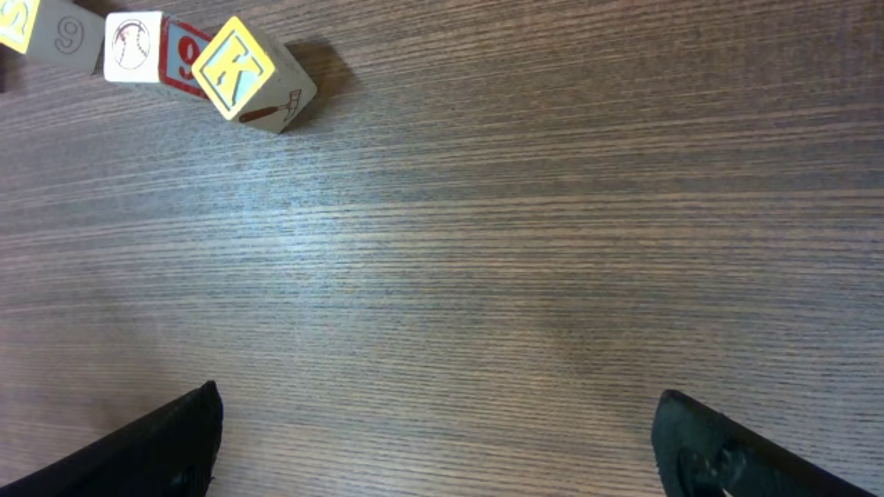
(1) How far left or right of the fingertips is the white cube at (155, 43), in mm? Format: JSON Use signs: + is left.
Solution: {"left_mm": 118}
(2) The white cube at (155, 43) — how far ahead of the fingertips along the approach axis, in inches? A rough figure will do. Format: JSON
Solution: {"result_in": 5}
